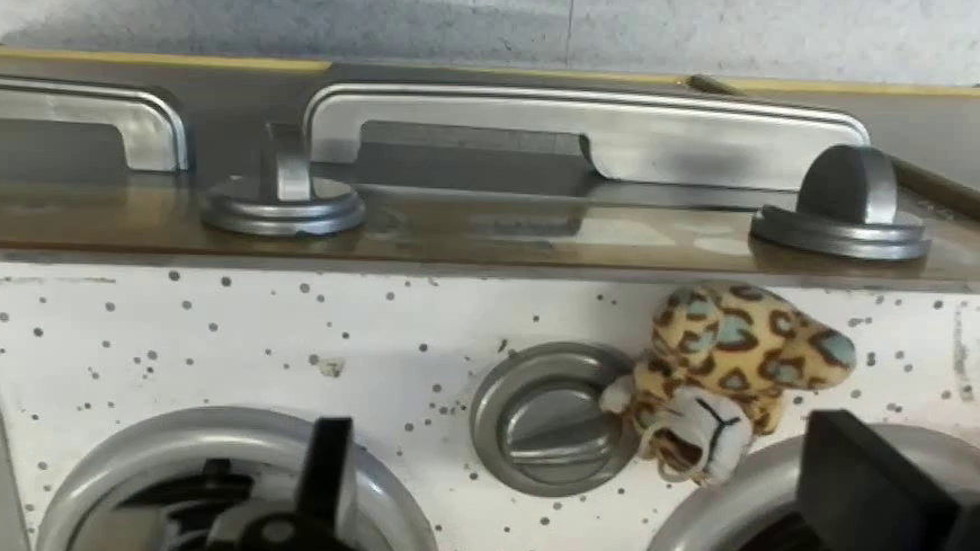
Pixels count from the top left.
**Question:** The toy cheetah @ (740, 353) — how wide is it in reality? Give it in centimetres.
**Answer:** About 5.4 cm, judging by the image.

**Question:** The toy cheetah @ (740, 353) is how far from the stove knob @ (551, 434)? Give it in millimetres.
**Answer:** I get 63 mm.

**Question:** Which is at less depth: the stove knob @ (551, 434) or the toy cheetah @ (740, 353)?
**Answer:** The toy cheetah, I think.

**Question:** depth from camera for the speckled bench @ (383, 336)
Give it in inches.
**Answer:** Depth: 9.6 in.

